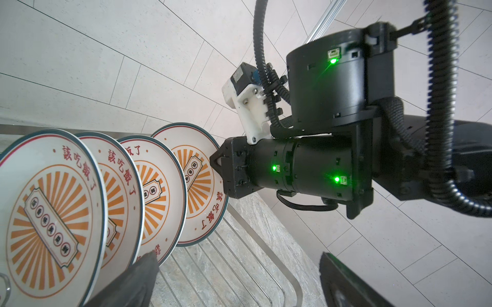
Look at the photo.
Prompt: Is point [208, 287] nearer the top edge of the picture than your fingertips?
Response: no

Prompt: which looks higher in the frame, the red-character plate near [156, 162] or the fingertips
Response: the red-character plate near [156, 162]

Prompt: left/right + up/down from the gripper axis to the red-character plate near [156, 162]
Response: 11.3 centimeters to the left, 2.0 centimeters down

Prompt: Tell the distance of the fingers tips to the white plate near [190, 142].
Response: roughly 23.9 centimeters

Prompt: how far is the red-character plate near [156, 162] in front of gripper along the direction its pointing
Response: roughly 15.9 centimeters

